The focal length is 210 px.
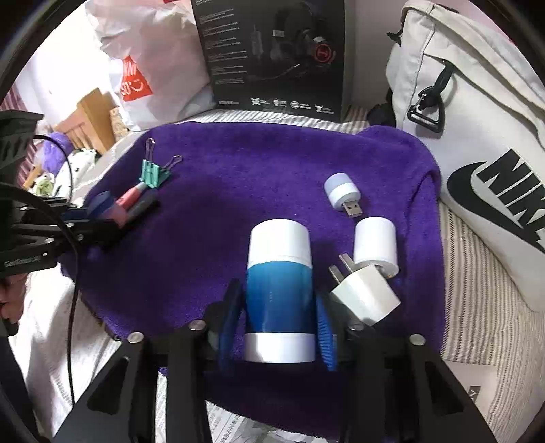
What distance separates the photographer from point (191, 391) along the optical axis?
0.144 ft

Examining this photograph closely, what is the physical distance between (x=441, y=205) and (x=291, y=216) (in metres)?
0.150

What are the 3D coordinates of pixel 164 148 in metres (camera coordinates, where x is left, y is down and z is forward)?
(0.144, -0.106, 0.224)

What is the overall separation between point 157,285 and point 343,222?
0.488 feet

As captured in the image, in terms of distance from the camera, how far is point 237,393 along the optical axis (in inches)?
3.51

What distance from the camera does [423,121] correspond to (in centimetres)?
12.2

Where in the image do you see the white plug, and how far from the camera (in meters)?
(366, 295), 0.094 meters

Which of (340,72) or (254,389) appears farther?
(340,72)

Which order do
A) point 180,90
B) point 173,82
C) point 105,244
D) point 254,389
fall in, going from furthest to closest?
point 180,90, point 173,82, point 105,244, point 254,389

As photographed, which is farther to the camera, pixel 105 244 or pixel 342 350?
pixel 105 244

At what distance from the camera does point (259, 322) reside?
88mm

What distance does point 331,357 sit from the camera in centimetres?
6.7

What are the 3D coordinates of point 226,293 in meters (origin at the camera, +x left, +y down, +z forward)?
(0.026, 0.031, 0.102)

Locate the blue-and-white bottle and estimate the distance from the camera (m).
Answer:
(279,293), 0.093 m

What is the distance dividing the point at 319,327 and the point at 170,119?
377mm

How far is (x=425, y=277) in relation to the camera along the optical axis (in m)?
0.098

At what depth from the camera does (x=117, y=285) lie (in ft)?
0.457

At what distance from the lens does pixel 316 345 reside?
0.091m

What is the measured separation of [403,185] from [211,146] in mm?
195
